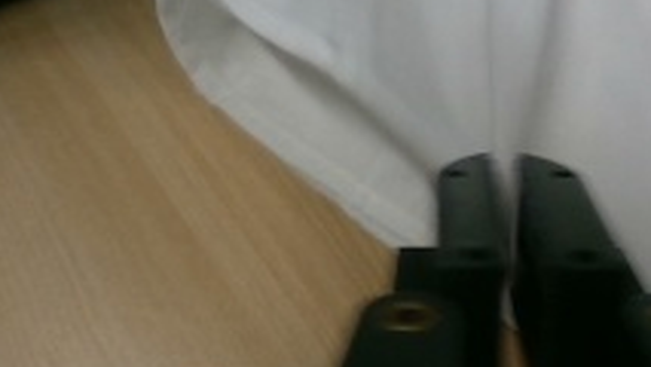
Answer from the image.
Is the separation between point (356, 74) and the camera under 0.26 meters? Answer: yes
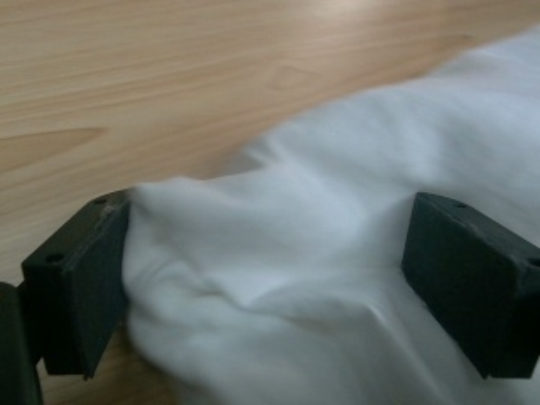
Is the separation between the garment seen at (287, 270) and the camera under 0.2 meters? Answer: yes
